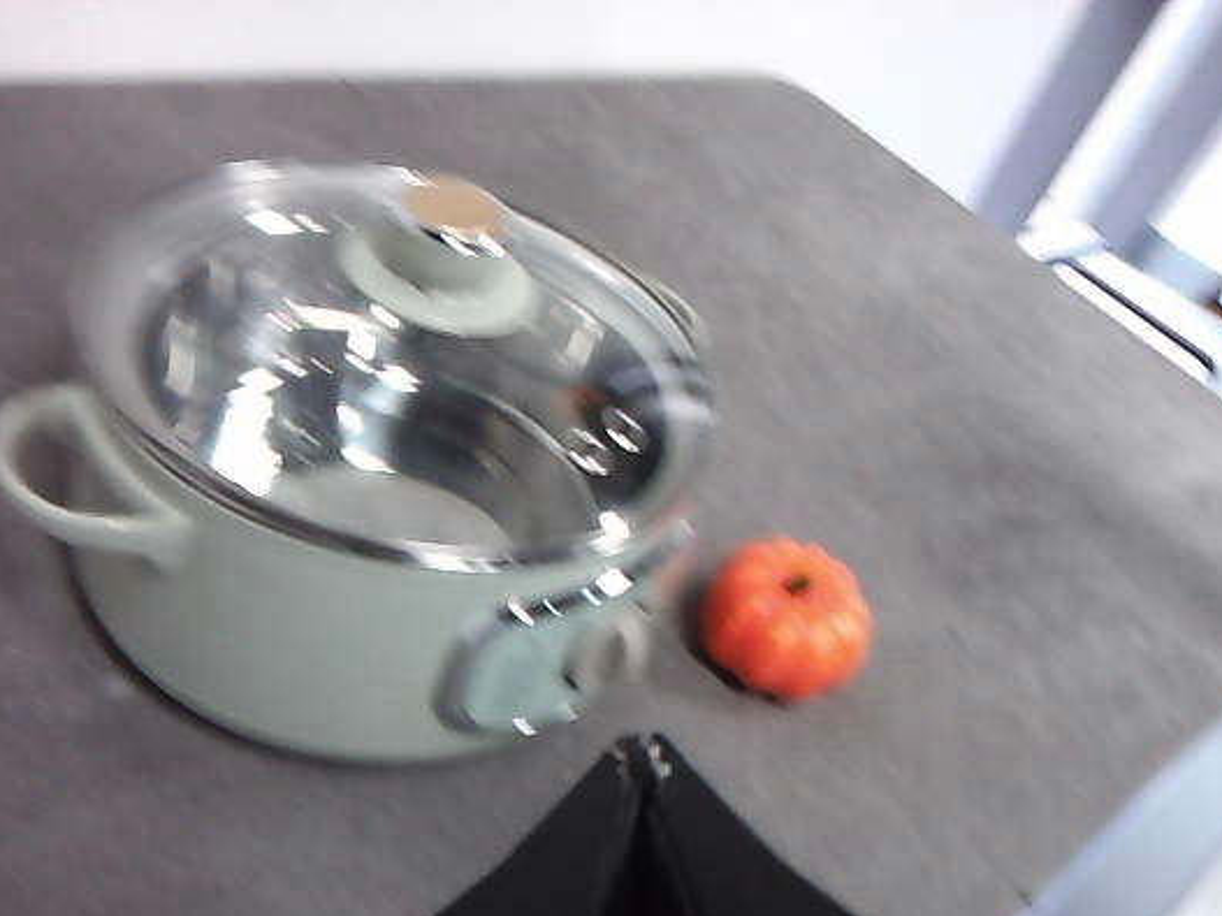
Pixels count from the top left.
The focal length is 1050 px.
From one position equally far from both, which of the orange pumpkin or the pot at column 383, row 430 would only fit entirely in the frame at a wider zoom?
the pot
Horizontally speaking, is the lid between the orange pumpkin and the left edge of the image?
yes
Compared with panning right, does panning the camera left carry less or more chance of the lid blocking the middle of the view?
more
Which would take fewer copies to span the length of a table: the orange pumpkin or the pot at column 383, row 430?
the pot
